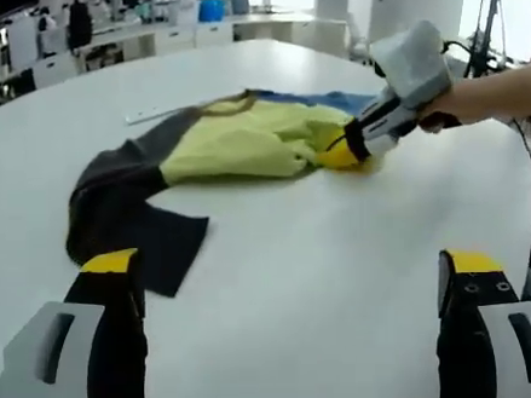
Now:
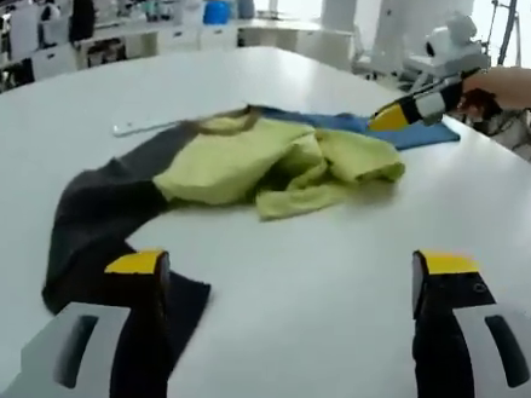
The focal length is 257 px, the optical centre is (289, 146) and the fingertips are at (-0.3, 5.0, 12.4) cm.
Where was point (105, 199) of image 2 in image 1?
[121, 178]
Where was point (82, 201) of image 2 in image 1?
[100, 181]
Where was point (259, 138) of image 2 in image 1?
[257, 117]
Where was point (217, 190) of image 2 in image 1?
[222, 166]
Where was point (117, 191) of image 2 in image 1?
[131, 172]
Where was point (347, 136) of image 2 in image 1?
[338, 111]
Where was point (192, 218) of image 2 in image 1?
[201, 188]
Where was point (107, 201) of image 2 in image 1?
[122, 180]
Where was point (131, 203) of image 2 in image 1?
[146, 178]
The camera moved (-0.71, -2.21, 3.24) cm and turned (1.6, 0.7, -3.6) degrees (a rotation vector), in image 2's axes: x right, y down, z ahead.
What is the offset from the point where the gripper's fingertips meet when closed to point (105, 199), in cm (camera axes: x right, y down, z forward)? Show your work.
Same point in image 1: (121, 178)
Lens distortion: too large to triangulate
Depth ≈ 21.3 cm
Right of the camera ≈ -19.0 cm
Down from the camera ≈ 5.4 cm
Offset = (right, down, depth) − fingertips = (-19.0, 5.4, 21.3) − (-0.3, 5.0, 12.4) = (-18.7, 0.4, 8.9) cm
Between the fingers? no
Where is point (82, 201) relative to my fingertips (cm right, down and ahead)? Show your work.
Same point in image 1: (100, 181)
Lens distortion: too large to triangulate
Depth ≈ 20.0 cm
Right of the camera ≈ -21.6 cm
Down from the camera ≈ 5.7 cm
Offset = (right, down, depth) − fingertips = (-21.6, 5.7, 20.0) − (-0.3, 5.0, 12.4) = (-21.3, 0.7, 7.6) cm
Between the fingers? no
